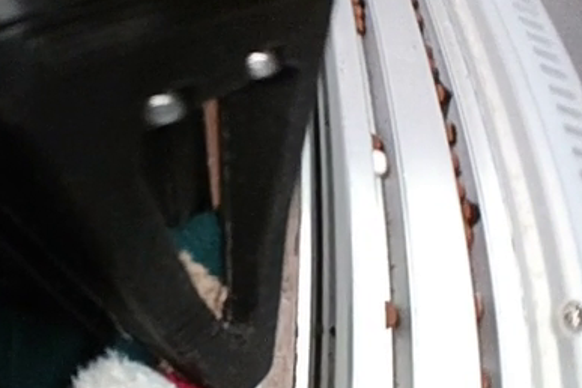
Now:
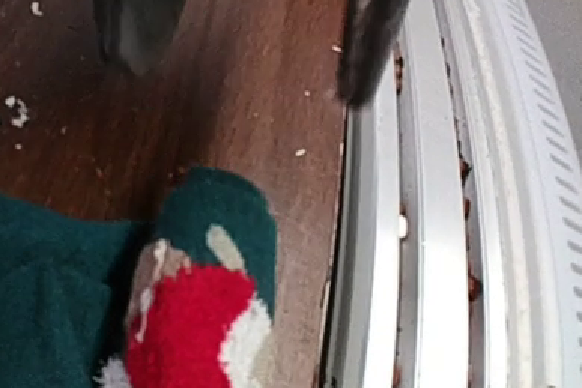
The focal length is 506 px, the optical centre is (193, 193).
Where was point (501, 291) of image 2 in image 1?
[501, 211]
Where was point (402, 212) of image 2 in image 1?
[377, 147]
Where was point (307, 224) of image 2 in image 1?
hidden
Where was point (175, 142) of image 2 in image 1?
hidden
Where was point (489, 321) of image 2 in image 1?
[491, 243]
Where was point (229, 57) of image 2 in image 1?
hidden
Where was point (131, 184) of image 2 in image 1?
hidden
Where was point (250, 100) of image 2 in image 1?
hidden
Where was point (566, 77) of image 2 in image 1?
out of view
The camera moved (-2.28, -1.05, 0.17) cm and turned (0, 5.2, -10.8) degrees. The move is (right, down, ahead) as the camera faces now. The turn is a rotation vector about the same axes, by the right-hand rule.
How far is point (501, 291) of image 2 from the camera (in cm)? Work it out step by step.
Same point in image 1: (501, 211)
Lens distortion: too large to triangulate
Depth by eye ≈ 15.1 cm
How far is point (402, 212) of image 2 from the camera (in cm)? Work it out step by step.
Same point in image 1: (377, 147)
Lens distortion: too large to triangulate
Depth by eye ≈ 16.0 cm
